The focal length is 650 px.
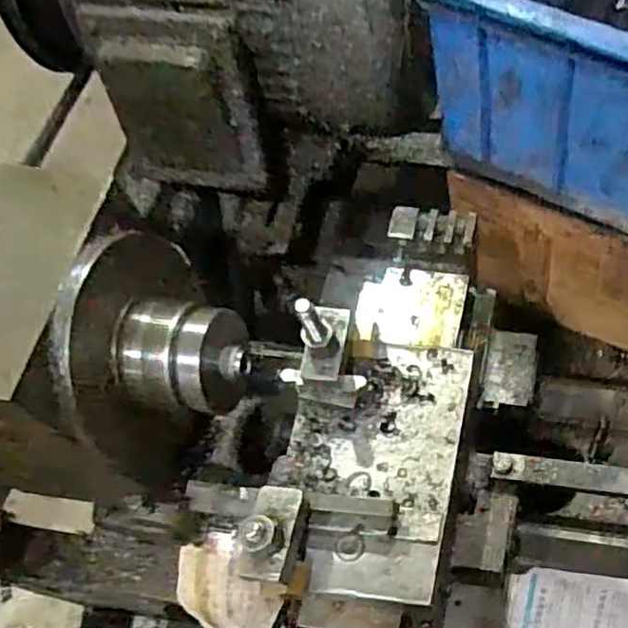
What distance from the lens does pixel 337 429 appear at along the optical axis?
0.439 meters

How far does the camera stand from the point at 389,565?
376mm

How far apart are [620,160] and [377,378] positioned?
0.229 meters

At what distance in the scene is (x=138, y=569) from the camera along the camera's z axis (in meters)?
0.649

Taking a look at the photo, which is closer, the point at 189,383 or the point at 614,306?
the point at 189,383

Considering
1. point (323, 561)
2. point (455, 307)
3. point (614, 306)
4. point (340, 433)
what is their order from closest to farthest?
point (323, 561)
point (340, 433)
point (455, 307)
point (614, 306)

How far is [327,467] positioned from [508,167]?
285 millimetres

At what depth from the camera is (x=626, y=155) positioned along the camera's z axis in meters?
0.451

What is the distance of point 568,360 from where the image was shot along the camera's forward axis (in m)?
0.627

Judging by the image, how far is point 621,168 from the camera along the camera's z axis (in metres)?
0.462

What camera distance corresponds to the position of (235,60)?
0.608 meters

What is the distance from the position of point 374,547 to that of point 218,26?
0.416 meters

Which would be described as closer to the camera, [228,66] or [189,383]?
[189,383]

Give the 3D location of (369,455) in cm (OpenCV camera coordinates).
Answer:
(3.6, 9.2, 42.2)

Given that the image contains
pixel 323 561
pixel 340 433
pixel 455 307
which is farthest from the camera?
pixel 455 307

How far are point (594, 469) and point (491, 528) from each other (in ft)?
0.274

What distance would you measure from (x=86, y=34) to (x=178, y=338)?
0.313m

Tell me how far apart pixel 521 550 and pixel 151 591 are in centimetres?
37.9

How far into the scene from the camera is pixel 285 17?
619 mm

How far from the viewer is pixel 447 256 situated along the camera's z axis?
0.543 meters

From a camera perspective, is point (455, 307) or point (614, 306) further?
point (614, 306)

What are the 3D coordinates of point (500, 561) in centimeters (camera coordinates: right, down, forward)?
(12.4, 16.7, 41.0)

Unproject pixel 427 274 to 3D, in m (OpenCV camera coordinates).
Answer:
(0.094, -0.029, 0.543)
